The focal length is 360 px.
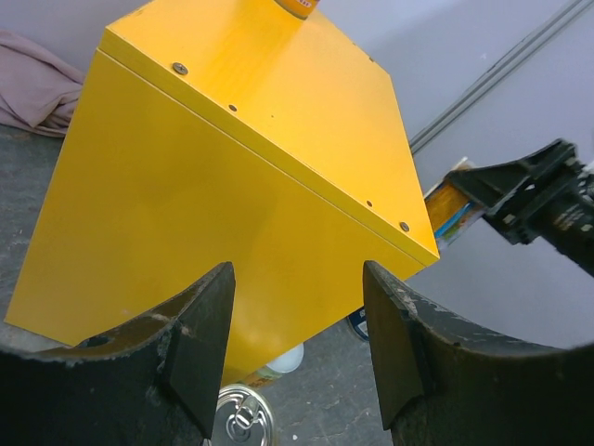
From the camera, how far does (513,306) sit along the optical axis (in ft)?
2.535

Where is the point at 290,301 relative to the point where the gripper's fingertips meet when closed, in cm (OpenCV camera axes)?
(-0.7, 4.6, 14.9)

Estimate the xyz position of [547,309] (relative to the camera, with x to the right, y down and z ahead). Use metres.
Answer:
(0.496, 0.177, 0.726)

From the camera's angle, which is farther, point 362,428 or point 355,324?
point 355,324

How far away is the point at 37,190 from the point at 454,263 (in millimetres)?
841

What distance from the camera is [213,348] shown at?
109 mm

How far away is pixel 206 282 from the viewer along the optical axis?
0.382ft

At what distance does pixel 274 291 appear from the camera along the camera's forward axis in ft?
0.950

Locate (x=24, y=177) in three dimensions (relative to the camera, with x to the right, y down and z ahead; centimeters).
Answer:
(-35.4, -5.8, 45.6)

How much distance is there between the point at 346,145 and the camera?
0.263 m

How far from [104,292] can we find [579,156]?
0.855 metres

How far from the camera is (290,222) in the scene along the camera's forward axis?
0.239 m

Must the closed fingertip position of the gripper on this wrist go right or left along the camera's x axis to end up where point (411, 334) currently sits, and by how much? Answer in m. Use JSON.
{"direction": "right", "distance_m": 0.028}

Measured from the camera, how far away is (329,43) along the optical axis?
398 millimetres

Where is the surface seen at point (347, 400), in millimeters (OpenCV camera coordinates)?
(73, 287, 582)

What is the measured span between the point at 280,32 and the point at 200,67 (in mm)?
151

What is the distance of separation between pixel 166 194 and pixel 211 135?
2.21 inches

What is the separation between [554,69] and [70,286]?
956 millimetres

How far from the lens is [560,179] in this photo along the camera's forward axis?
0.362m

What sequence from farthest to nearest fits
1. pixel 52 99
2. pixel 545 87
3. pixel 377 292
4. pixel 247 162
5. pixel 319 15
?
pixel 545 87, pixel 52 99, pixel 319 15, pixel 247 162, pixel 377 292

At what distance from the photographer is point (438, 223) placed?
0.434 meters

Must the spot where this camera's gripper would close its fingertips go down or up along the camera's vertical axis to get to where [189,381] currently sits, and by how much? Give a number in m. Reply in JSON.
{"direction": "down", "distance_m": 0.019}

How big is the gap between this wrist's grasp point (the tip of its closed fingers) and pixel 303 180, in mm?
80

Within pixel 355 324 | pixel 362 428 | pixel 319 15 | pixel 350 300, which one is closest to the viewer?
pixel 350 300

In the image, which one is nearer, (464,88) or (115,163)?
(115,163)

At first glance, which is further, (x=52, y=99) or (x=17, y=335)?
(x=52, y=99)

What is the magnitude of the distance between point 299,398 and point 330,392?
0.066 m
